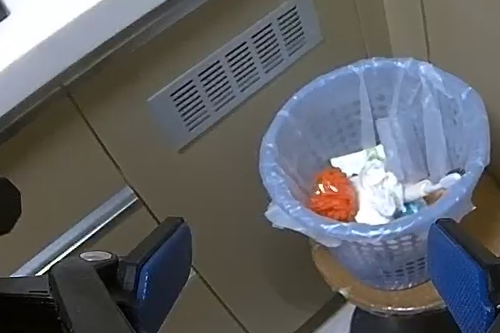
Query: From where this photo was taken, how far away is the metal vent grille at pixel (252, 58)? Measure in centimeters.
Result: Around 65.4 centimeters.
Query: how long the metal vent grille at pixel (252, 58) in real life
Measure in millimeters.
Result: Around 225 millimeters.
